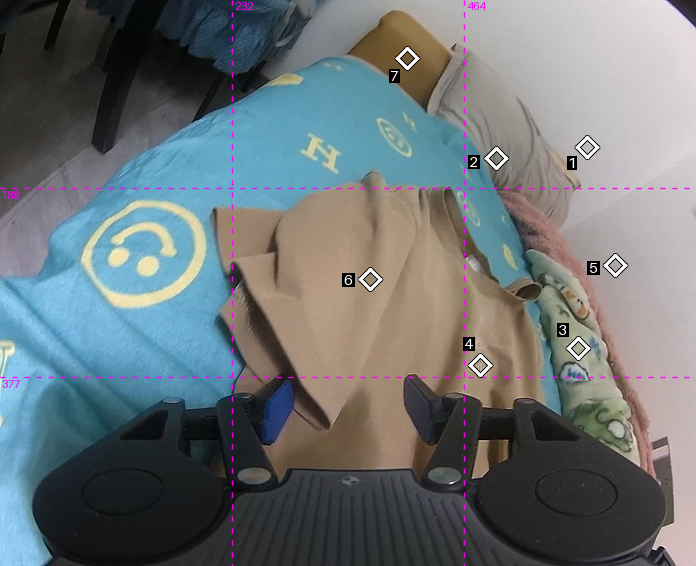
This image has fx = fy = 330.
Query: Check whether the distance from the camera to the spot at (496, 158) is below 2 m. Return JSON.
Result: {"value": true}
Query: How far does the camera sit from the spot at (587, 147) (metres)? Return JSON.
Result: {"value_m": 0.852}
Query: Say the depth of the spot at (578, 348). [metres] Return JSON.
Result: {"value_m": 0.575}
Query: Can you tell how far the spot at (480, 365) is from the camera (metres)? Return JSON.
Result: {"value_m": 0.299}
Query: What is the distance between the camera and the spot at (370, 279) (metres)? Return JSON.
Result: {"value_m": 0.226}
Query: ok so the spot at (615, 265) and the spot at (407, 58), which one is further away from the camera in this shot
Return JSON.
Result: {"value": "spot at (615, 265)"}
